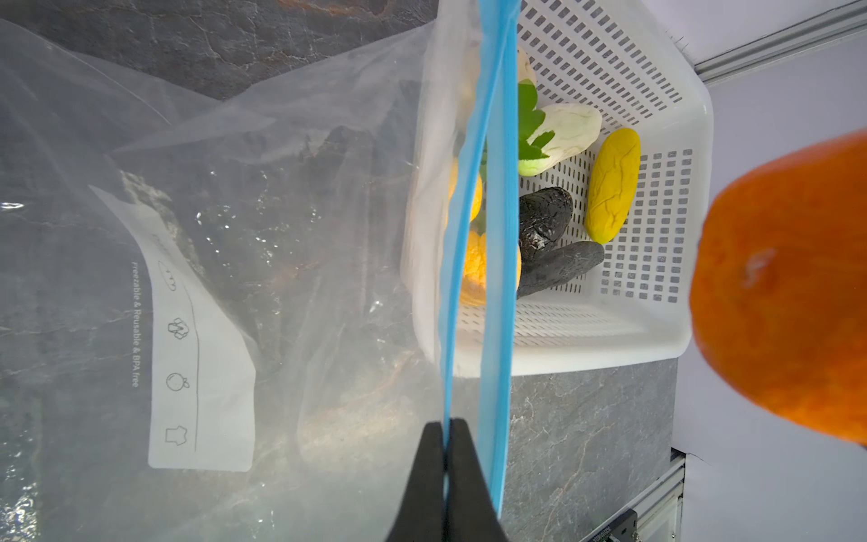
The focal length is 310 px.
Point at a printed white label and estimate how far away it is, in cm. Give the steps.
Location: (203, 373)
Opposite edges: (159, 216), (212, 469)
Span in pixels = √((212 − 159)² + (469 − 216)²) = 258 px
Actual span ≈ 14.7 cm
Depth = focal length × actual span ÷ span in pixels = 310 × 14.7 ÷ 258 = 17.7 cm
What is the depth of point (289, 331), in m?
0.211
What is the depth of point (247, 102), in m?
0.191
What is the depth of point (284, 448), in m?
0.213
